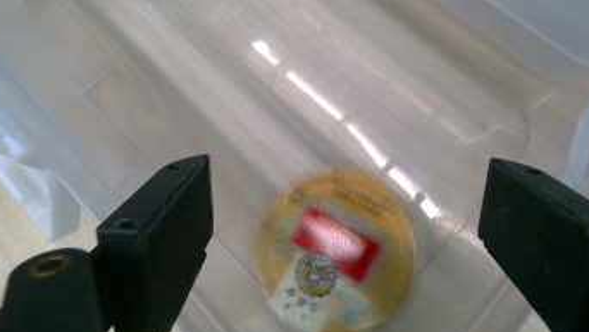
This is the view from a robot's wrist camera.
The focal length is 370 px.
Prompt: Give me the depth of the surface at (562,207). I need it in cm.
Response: 7.0 centimeters

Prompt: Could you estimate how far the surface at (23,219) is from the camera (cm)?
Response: 21.3 centimeters

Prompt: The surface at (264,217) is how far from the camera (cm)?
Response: 20.4 centimeters

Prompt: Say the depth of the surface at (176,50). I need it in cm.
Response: 23.6 centimeters

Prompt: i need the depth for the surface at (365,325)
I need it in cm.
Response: 17.7 centimeters

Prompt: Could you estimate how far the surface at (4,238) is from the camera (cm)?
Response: 21.1 centimeters

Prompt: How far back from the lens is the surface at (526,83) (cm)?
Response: 21.5 centimeters

